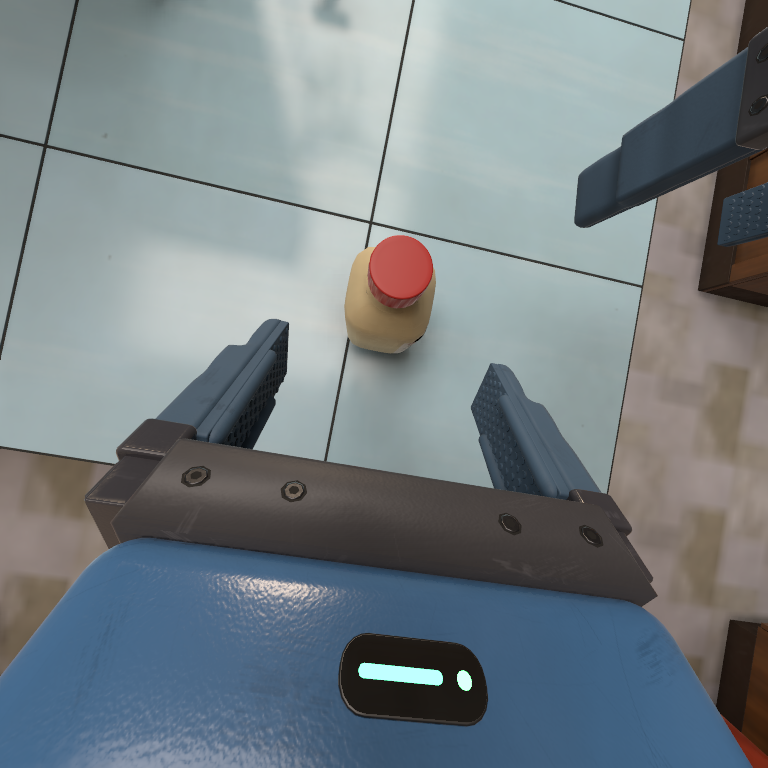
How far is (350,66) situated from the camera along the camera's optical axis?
1.118 ft

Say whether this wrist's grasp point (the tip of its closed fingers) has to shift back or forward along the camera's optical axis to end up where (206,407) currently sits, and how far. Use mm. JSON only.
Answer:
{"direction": "back", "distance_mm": 68}

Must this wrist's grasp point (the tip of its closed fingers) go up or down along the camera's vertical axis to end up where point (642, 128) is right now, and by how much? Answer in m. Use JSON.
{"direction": "up", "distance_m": 0.100}

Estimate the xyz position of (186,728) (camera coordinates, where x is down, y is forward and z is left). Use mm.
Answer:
(36, 33, 21)

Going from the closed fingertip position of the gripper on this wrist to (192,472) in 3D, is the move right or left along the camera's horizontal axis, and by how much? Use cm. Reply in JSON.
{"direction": "left", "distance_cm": 3.7}

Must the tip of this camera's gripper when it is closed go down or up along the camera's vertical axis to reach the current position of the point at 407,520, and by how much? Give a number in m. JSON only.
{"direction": "down", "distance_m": 0.034}

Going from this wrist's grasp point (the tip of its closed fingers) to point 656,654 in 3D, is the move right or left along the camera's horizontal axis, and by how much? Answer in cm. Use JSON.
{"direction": "right", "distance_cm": 4.0}

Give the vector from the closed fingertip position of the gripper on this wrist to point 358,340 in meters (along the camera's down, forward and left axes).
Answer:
(-0.032, 0.137, 0.025)

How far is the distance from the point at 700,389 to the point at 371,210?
168.5 cm

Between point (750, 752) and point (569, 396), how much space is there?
5.395ft

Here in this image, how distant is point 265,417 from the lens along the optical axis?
122 millimetres

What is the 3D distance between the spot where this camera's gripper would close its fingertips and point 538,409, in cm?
6.9

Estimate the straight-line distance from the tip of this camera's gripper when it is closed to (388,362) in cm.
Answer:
19.0

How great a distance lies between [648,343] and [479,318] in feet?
4.531

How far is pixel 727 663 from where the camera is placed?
131.3 centimetres

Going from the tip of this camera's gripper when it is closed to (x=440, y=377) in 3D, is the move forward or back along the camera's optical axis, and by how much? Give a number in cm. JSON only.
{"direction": "forward", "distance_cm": 19.4}

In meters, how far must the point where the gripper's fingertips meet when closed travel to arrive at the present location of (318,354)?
0.197

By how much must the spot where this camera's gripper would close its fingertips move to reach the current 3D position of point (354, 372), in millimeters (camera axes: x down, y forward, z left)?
(-4, 185, 33)

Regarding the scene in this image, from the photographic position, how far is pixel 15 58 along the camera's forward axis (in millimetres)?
310

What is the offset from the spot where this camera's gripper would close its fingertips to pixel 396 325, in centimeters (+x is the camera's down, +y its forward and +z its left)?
(-3.5, 7.7, -0.8)
